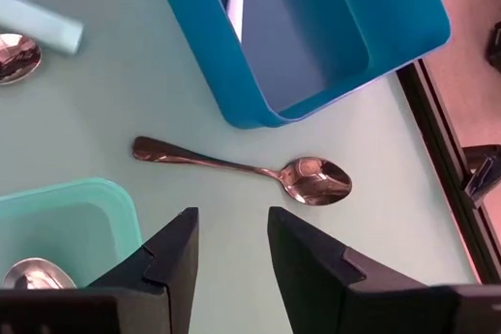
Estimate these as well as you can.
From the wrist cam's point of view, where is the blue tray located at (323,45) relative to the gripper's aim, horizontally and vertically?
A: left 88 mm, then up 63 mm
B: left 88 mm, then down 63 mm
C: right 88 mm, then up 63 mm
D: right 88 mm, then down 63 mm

C

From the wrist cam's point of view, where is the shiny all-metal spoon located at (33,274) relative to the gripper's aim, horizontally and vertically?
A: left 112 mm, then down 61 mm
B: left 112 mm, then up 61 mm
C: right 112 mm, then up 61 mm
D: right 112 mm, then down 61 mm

A

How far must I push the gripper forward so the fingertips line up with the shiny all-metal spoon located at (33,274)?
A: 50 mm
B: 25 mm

A

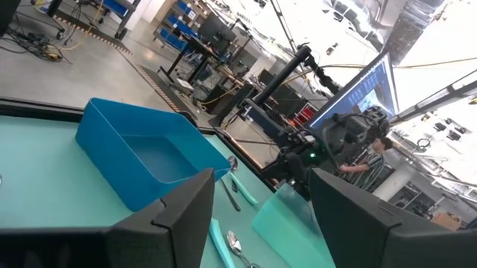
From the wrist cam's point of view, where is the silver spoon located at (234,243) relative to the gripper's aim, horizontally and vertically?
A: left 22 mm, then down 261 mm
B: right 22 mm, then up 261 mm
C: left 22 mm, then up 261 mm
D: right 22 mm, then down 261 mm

A

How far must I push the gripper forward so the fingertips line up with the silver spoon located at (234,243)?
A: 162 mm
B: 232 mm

B

